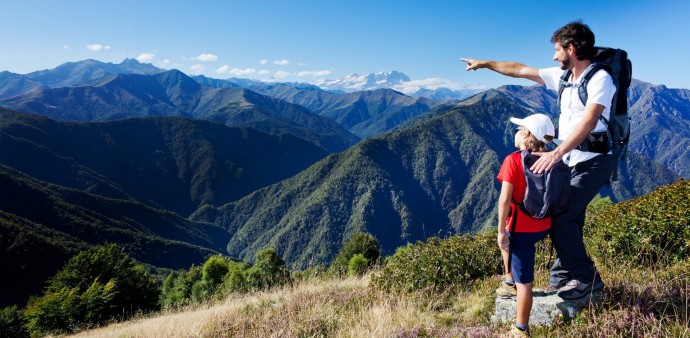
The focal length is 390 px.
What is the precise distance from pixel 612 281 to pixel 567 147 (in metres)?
2.47

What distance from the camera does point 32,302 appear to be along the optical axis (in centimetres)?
4144

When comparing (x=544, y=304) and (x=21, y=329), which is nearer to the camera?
(x=544, y=304)

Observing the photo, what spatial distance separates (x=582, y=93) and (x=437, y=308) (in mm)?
3718

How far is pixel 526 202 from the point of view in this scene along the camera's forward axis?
156 inches

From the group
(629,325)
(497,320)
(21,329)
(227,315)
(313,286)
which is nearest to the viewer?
(629,325)

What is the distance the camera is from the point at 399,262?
26.6 feet

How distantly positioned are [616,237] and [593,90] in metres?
4.45

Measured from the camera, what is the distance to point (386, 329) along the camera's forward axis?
14.8ft

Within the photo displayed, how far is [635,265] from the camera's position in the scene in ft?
21.5

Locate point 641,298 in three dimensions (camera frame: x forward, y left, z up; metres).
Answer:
(4.36, -3.33, -1.45)

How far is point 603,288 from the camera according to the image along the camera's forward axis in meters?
4.52

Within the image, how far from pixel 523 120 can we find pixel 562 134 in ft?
1.43

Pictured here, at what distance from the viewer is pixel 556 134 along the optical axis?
440cm

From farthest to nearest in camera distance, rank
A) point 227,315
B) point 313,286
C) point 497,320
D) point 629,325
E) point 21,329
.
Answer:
1. point 21,329
2. point 313,286
3. point 227,315
4. point 497,320
5. point 629,325

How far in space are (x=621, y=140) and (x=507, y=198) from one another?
4.64 ft

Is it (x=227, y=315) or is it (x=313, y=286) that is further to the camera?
(x=313, y=286)

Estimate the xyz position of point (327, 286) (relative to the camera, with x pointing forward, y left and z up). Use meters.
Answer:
(8.71, 0.39, -2.64)

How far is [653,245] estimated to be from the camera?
21.6 ft

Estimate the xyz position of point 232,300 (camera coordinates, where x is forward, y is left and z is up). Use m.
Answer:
(9.80, 2.84, -3.32)

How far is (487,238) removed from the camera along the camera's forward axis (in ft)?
28.2

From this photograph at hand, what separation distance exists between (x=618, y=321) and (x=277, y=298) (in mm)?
5880

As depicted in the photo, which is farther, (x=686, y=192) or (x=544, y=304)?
(x=686, y=192)
